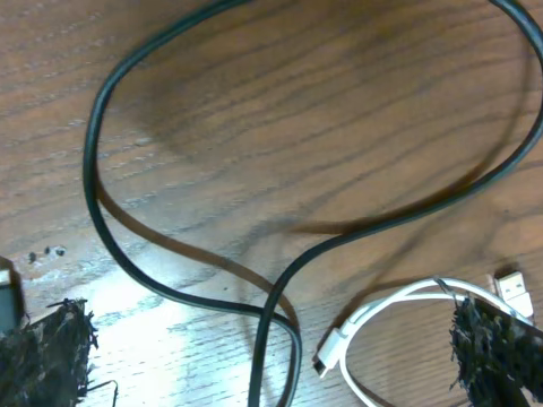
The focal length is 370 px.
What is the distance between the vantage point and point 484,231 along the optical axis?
0.590ft

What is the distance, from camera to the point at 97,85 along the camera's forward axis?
14.3cm

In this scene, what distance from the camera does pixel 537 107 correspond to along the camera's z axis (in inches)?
6.55

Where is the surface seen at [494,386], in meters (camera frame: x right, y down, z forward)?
(0.044, 0.036, 0.073)

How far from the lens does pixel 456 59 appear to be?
157 mm

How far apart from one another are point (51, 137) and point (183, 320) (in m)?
0.10

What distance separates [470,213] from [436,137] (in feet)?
0.14

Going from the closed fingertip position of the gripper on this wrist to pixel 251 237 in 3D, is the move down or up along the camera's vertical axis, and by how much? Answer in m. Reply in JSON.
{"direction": "up", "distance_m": 0.019}

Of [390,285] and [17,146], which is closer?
[17,146]

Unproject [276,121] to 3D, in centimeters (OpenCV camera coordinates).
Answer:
(0.2, -3.5, 15.5)

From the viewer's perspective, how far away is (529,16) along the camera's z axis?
15.4cm

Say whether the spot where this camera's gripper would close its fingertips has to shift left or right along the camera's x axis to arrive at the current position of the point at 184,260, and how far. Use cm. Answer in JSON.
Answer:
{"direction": "left", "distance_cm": 3.7}

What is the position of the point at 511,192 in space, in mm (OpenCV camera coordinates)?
(115, -5, 176)

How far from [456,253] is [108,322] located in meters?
0.17

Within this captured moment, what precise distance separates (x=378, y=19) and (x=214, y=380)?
0.18 metres

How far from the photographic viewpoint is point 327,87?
15.4 cm

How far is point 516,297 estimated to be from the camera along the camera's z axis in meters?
0.19

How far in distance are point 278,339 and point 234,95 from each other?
0.12 m

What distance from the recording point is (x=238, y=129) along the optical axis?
154 mm

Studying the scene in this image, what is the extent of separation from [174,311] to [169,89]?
3.92 inches

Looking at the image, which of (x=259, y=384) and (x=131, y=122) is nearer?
(x=131, y=122)

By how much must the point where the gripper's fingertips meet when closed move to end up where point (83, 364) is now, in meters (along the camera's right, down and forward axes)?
(-0.046, 0.007, -0.003)

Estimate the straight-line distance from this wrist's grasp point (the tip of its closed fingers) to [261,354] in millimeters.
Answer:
92

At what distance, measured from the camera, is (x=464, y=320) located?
0.09 m
